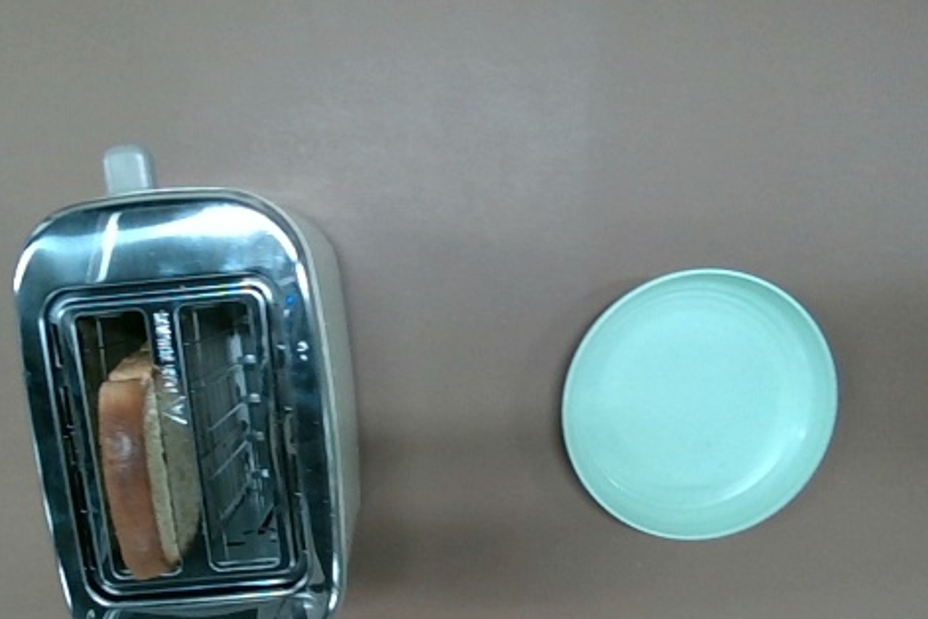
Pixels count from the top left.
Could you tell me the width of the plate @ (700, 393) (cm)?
19.9 cm
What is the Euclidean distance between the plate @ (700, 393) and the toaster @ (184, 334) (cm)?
37.9 cm
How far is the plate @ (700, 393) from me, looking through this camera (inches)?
22.2 in
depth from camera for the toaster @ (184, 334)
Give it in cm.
38.1 cm
